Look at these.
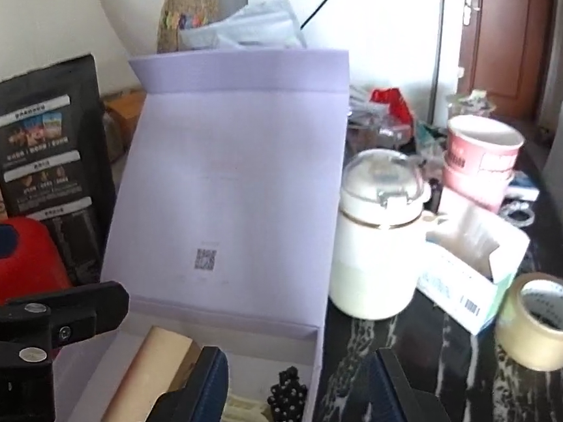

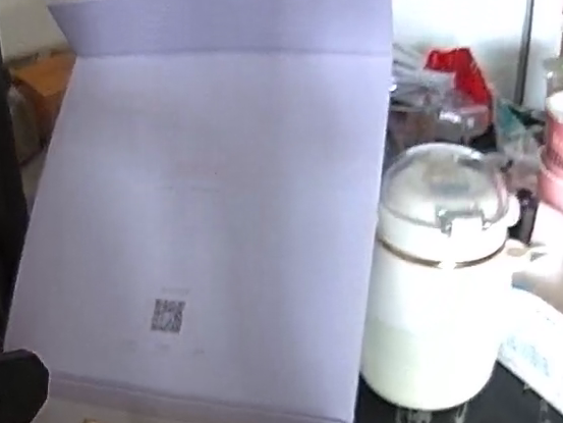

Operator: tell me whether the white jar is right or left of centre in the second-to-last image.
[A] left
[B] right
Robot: B
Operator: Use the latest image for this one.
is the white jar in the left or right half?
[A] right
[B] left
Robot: A
